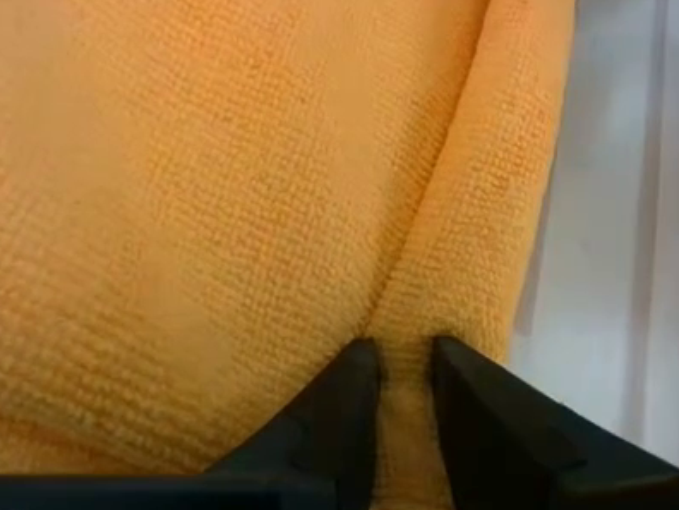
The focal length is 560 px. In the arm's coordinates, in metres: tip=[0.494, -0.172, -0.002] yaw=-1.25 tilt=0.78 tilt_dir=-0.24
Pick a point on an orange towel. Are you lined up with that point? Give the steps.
Orange towel: pixel (405, 323)
Going straight down, the gripper lands at: (397, 364)
Offset right in the image ≈ -0.001 m
Offset up in the image ≈ 0.007 m
Image right, in the arm's axes = (cos(yaw), sin(yaw)) = (cos(-1.25), sin(-1.25)) = (0.315, -0.949)
Image up, in the arm's axes = (-sin(yaw), cos(yaw)) = (0.949, 0.315)
Move = offset right × image right + offset up × image up = -0.001 × (0.315, -0.949) + 0.007 × (0.949, 0.315) = (0.006, 0.003) m
Goal = tip + move = (0.494, -0.172) + (0.006, 0.003) = (0.500, -0.169) m
Length of the move = √(0.006² + 0.003²) = 0.007 m
Lined up (within 0.02 m)? 0.007 < 0.02, so yes
